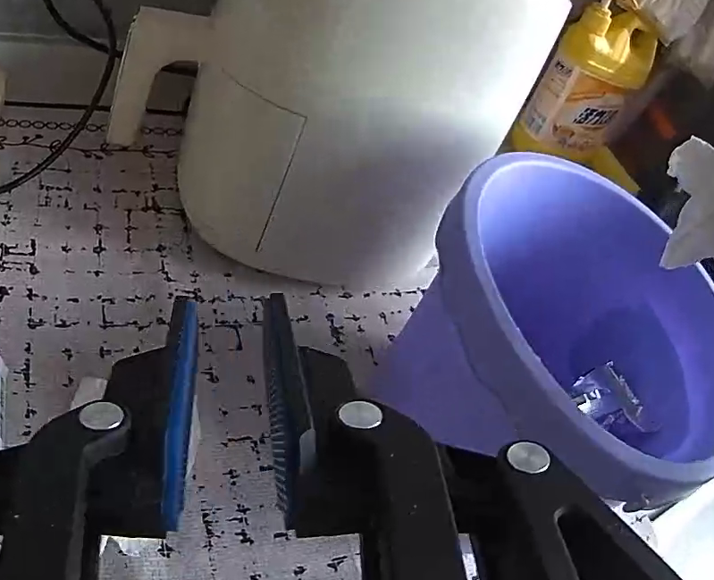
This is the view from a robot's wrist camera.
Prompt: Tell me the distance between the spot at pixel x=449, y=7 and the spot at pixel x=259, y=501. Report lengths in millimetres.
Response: 272 millimetres

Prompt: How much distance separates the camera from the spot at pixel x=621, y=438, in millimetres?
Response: 292 millimetres

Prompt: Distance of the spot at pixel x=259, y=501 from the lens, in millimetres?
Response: 283 millimetres

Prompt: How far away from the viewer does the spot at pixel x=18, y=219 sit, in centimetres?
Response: 32.1 centimetres

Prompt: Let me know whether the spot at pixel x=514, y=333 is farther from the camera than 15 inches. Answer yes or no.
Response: No

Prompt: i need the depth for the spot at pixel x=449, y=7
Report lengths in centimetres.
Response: 24.2 centimetres

